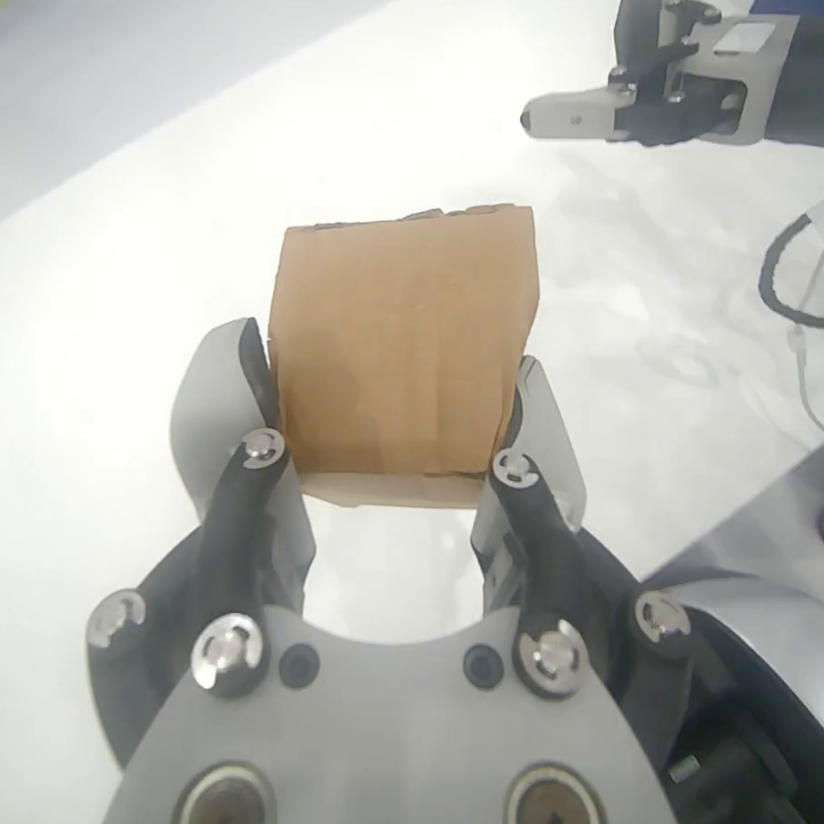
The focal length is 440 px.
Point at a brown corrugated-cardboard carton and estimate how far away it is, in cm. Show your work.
Position in the image: (400, 326)
Opposite edges: (269, 356), (520, 356)
Size in the image = 520 − 269 = 251 px
True size ≈ 6.9 cm
Distance from the camera = focal length × true size ÷ size in the image = 440 × 6.9 ÷ 251 = 12.1 cm
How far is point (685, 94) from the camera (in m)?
0.198
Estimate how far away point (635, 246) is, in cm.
35.3
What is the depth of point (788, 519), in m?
0.831
